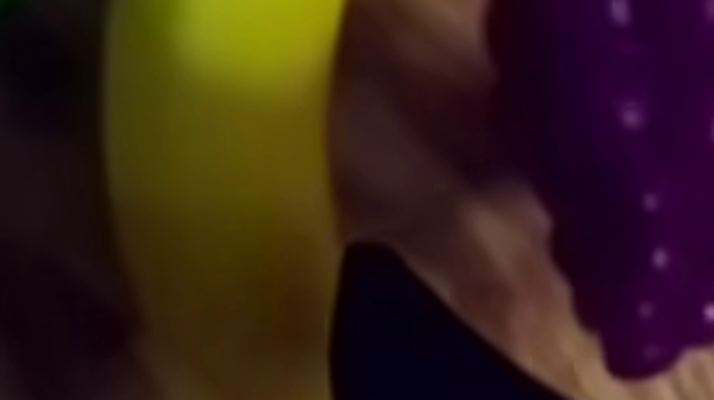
In this image, the depth of the banana at (234, 105) is roughly 13.0 centimetres.
The spot at pixel (271, 190) has a depth from the camera of 13.5 centimetres.
Relative to the camera, the spot at pixel (310, 164) sits at a depth of 13.9 centimetres.
The spot at pixel (310, 164) lies at a distance from the spot at pixel (193, 284) of about 2.3 centimetres.
